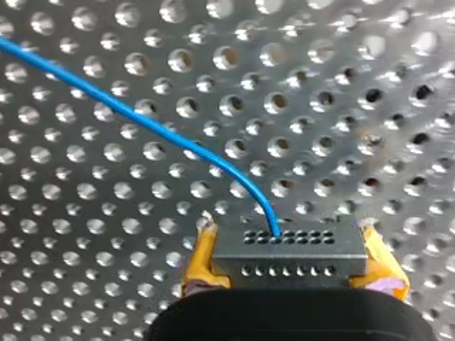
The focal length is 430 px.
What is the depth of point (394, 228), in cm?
20.0
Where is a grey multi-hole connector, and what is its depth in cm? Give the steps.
Location: (310, 259)
Edges: (213, 254), (364, 251)
Size in pixels = √((364 - 213)² + (254 - 251)²) = 151 px
True size ≈ 4.0 cm
Distance from the camera = focal length × true size / size in pixels = 430 × 4.0 / 151 = 11.4 cm
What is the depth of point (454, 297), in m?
0.210
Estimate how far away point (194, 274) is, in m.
0.116
